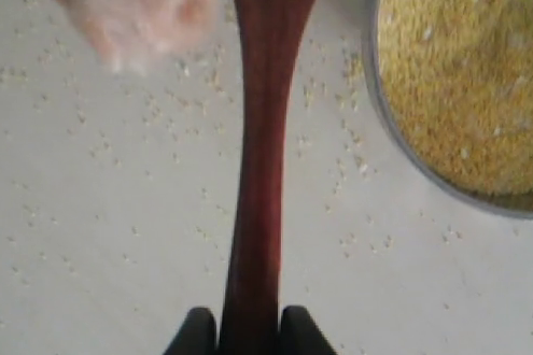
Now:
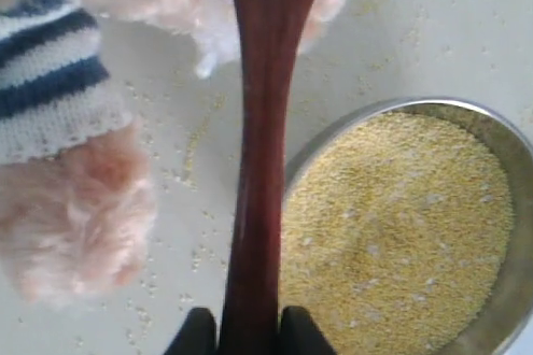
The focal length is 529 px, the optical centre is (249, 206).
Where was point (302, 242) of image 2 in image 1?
[420, 34]
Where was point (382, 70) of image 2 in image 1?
out of view
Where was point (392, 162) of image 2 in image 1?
out of view
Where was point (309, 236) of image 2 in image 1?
[429, 26]
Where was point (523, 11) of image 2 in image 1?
out of view
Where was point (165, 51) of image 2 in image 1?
out of view
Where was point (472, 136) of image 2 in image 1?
out of view
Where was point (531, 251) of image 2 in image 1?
out of view
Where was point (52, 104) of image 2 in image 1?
out of view
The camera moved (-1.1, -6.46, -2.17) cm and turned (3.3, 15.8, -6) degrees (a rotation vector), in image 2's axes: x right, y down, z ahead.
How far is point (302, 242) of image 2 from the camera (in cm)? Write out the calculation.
Match in image 1: (420, 34)
Lens distortion: small
Without the rotation = (420, 34) rotated by (-3.3, -15.8, 6) degrees = (281, 85)
Shift in y = 85 − 242 = -157 px
Pixels from centre = 85 − 206 = -121 px
Depth = (focal length × move down − pixels from centre × move ahead) / shift = (529 × (-6.46) − (-121) × (-2.17)) / (-157) = (-3417.34 − 262.57) / (-157) = -3679.91 / (-157) = 23.4 cm
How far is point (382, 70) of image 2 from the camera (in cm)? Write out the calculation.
Match in image 1: out of view, so can't triangulate
Depth ≈ 27.4 cm
